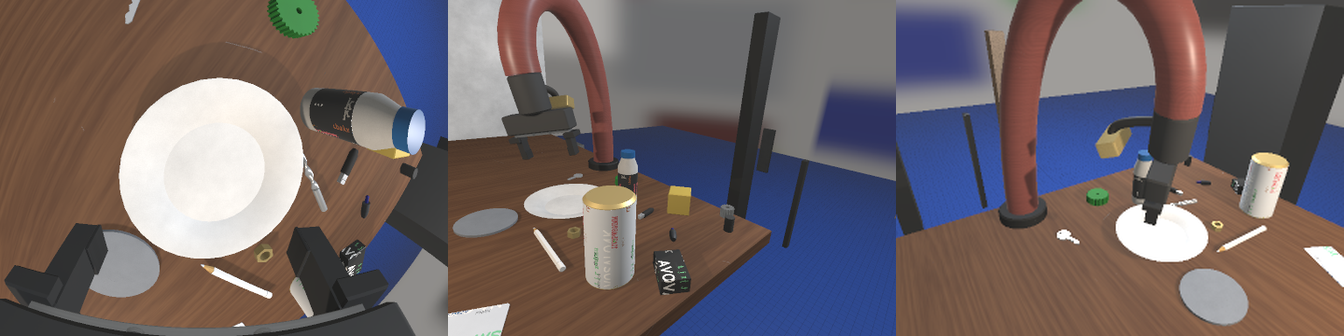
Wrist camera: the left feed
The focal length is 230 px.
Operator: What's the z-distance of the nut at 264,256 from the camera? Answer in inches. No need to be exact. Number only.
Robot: 10
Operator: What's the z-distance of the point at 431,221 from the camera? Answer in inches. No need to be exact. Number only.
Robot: 32
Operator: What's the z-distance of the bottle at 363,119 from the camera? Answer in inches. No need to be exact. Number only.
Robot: 5
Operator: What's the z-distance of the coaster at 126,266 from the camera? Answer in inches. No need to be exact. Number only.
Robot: 8
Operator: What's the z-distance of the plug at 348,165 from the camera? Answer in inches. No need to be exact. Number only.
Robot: 10
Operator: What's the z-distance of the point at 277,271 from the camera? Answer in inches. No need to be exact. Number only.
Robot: 11
